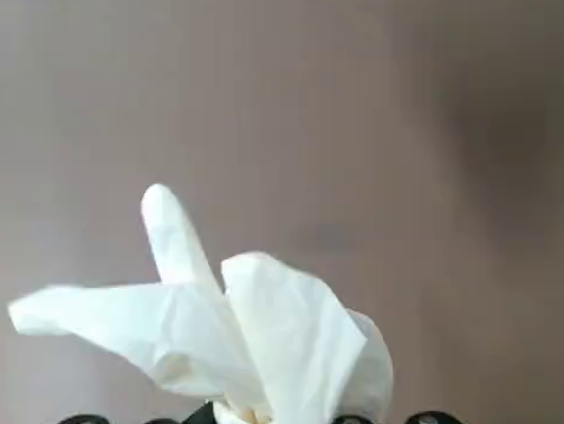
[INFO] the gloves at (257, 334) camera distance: 124 mm
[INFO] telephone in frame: no
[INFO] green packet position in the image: not in the image
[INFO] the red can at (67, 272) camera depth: can't see any red can
